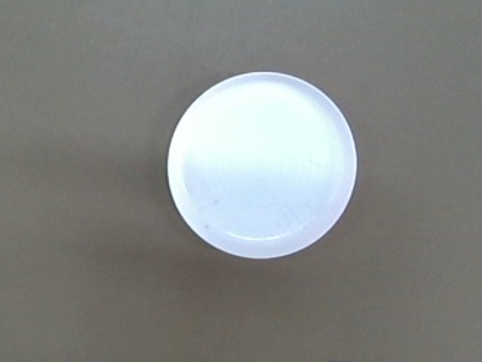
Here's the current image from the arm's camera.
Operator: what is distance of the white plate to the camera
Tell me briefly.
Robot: The depth of the white plate is 56.6cm.
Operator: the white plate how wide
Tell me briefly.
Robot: The breadth of the white plate is about 18.4cm.
